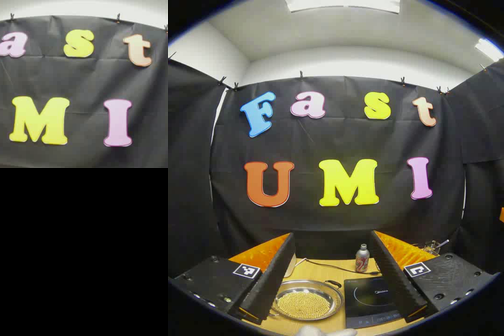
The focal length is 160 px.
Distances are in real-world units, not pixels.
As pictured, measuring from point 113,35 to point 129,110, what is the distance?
611 millimetres

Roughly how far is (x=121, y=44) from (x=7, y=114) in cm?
87.3

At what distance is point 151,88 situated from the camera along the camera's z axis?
83.6cm

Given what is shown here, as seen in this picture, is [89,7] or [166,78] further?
[89,7]

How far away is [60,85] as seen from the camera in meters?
0.90

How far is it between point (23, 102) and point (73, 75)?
341mm

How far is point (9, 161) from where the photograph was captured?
2.345 feet

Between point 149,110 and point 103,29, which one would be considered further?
point 103,29

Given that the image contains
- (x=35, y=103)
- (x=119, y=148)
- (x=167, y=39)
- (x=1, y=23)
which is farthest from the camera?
(x=1, y=23)

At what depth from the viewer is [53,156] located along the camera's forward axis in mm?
735

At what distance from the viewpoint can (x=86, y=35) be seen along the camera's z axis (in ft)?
3.45

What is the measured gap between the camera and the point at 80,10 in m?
1.18

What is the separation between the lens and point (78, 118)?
0.82 metres

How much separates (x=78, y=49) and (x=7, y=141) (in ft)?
2.55

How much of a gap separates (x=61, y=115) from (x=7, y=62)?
0.56 metres

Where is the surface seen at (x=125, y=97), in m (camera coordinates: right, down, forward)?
(0.231, 0.080, 0.841)

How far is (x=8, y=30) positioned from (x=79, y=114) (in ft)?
3.13

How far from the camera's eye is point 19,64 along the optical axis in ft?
3.11

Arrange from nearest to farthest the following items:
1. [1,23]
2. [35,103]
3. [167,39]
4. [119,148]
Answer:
[119,148], [35,103], [167,39], [1,23]

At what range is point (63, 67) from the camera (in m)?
0.94

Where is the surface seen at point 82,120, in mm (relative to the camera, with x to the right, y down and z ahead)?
(-6, 223, 810)

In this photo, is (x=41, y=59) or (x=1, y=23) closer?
(x=41, y=59)

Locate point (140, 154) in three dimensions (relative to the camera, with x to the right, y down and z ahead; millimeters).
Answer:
(315, 418, 724)
